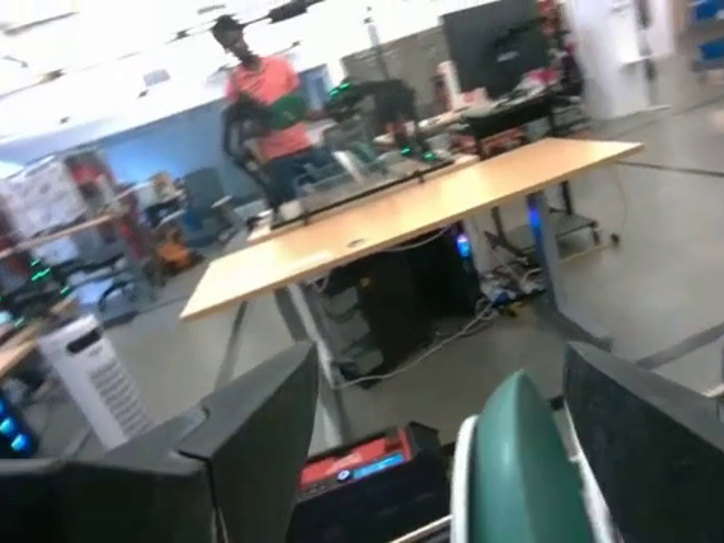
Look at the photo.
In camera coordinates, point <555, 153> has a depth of 2.1 m.
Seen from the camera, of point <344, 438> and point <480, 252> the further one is point <480, 252>.
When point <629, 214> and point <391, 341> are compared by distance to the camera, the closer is point <391, 341>.
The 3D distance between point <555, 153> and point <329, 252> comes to 1.1 m.
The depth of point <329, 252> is 1.8 m.
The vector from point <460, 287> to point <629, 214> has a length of 1.5 m.
